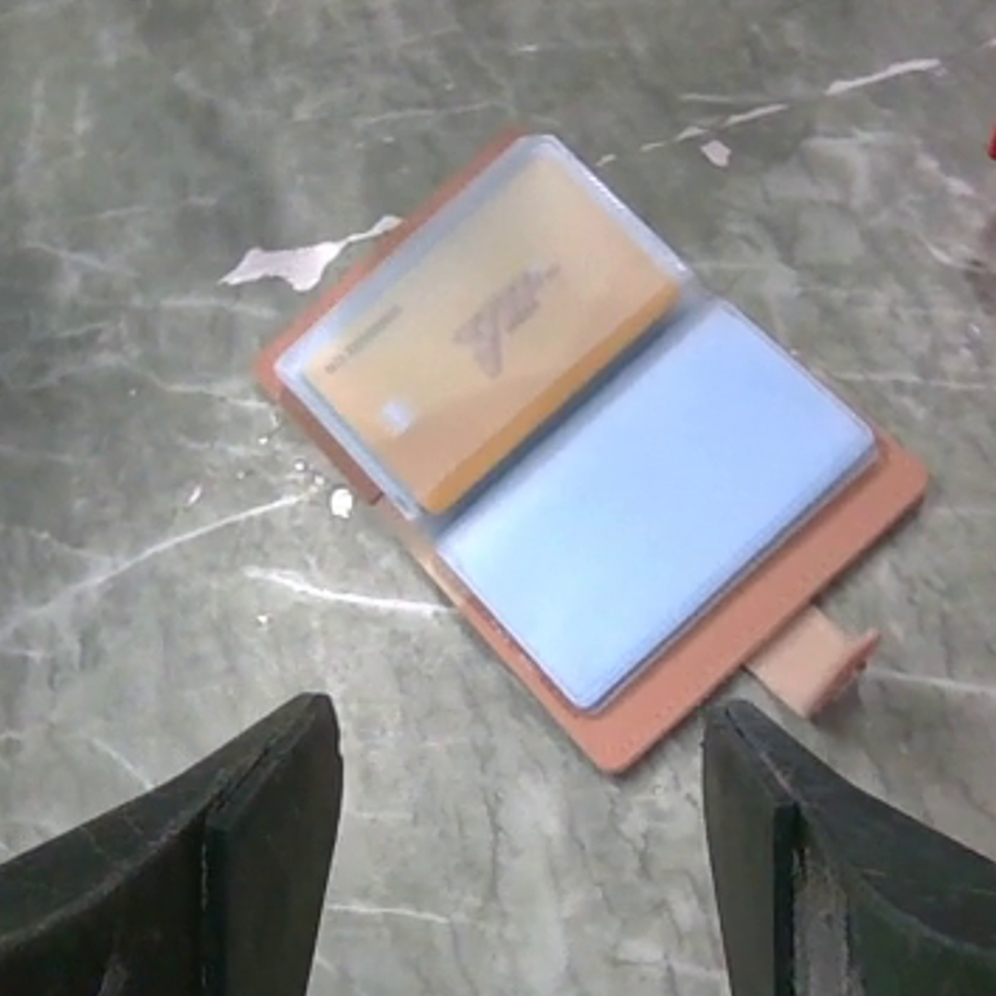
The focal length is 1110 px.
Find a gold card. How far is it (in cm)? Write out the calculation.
Location: (544, 285)
Edges: (364, 446), (618, 216)
Apparent size = √((618 - 364)² + (446 - 216)²) = 343 px
Physical size ≈ 8.8 cm
Distance from the camera = focal length · physical size / apparent size = 1110 · 8.8 / 343 = 28.5 cm
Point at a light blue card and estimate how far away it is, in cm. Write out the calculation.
Location: (687, 468)
Edges: (507, 630), (797, 367)
Apparent size = √((797 - 507)² + (630 - 367)²) = 391 px
Physical size ≈ 9.5 cm
Distance from the camera = focal length · physical size / apparent size = 1110 · 9.5 / 391 = 27.0 cm
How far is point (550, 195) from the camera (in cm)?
28.8
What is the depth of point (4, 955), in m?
0.067
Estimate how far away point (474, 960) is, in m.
0.258
